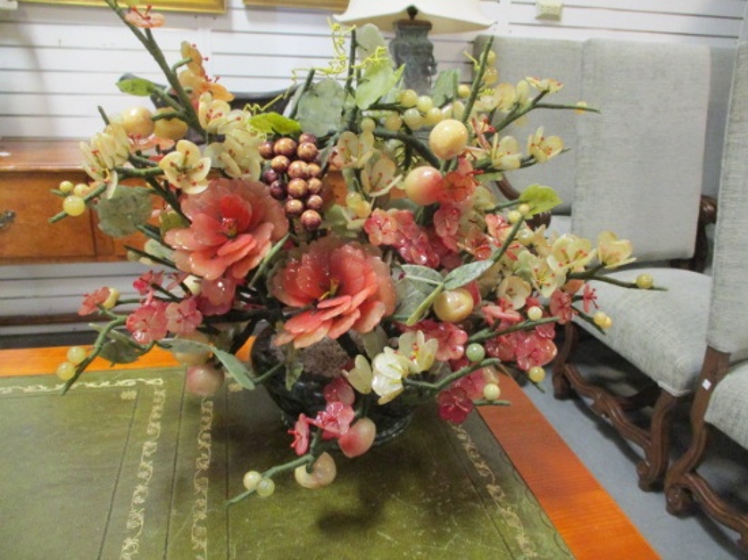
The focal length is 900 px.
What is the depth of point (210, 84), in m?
1.257
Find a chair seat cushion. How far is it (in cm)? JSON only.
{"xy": [658, 324], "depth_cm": 207.9}
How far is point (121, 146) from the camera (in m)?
1.191
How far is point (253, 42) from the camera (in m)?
2.596
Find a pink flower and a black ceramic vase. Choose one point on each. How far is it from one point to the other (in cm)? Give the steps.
Pink flower: pixel (332, 291), depth ~ 122.9 cm
Black ceramic vase: pixel (316, 388), depth ~ 133.8 cm
Difference across the image ~ 14.8 cm
Depth difference = 133.8 - 122.9 = 10.9 cm
Distance = sqrt(difference across the image**2 + depth difference**2) = sqrt(14.8**2 + 10.9**2) = 18.4 cm
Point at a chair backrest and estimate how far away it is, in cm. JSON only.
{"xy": [642, 146], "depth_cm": 225.9}
